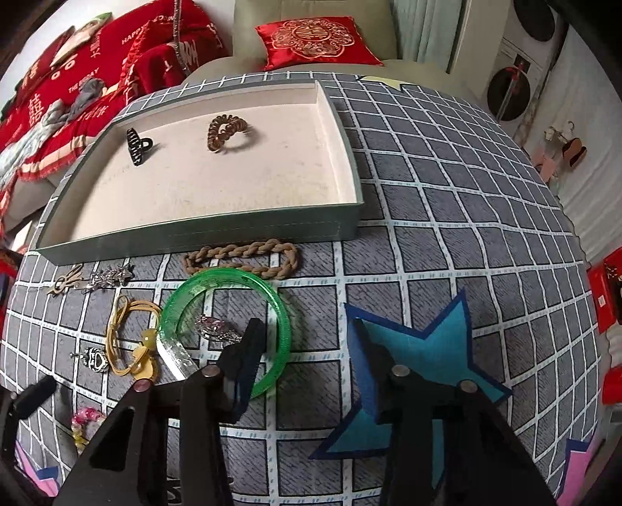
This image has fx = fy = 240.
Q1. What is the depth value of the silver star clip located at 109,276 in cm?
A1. 13.7 centimeters

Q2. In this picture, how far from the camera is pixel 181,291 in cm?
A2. 12.6 centimeters

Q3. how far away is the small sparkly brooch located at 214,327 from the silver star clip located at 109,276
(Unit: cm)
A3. 10.0 centimeters

